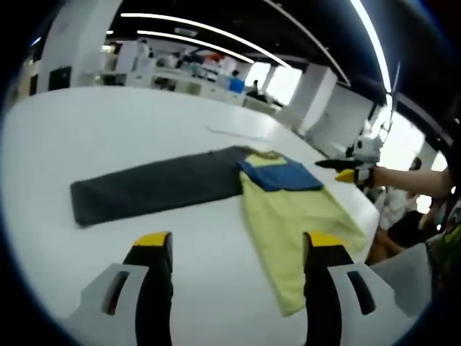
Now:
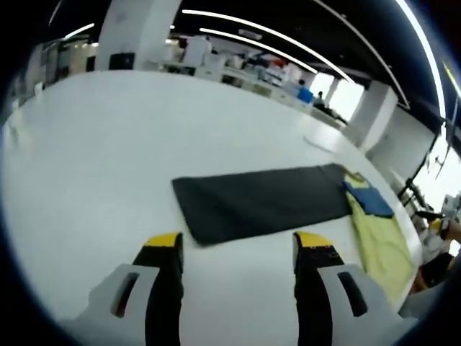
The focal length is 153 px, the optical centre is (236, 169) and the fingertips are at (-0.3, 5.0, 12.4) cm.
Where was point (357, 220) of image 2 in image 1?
[246, 199]
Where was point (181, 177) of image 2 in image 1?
[78, 181]
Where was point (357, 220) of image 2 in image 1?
[246, 198]
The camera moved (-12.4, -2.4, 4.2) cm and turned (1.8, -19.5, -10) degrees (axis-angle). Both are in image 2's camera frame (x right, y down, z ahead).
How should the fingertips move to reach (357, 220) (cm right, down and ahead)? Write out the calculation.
Match in image 1: (246, 199)
Lens distortion: too large to triangulate
Depth: about 20.2 cm
Right of the camera: about 22.1 cm
Down from the camera: about 9.4 cm
Offset = (right, down, depth) - fingertips = (22.1, 9.4, 20.2) - (-0.3, 5.0, 12.4) = (22.4, 4.4, 7.8) cm
Would the fingertips close on that exact spot? no
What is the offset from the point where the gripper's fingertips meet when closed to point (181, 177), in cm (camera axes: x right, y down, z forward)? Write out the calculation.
Match in image 1: (78, 181)
Lens distortion: too large to triangulate
Depth: about 18.4 cm
Right of the camera: about -6.9 cm
Down from the camera: about 1.1 cm
Offset = (right, down, depth) - fingertips = (-6.9, 1.1, 18.4) - (-0.3, 5.0, 12.4) = (-6.6, -3.9, 6.0) cm
Would the fingertips close on that exact spot? no
